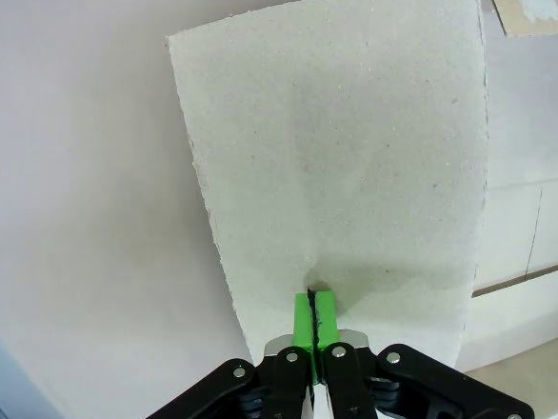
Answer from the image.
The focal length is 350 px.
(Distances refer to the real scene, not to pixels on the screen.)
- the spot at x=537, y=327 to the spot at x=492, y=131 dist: 24 centimetres.
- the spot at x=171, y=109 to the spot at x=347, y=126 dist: 13 centimetres.
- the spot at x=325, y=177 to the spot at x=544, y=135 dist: 20 centimetres.
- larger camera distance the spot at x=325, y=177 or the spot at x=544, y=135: The spot at x=544, y=135.
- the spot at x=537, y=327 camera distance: 28 centimetres.
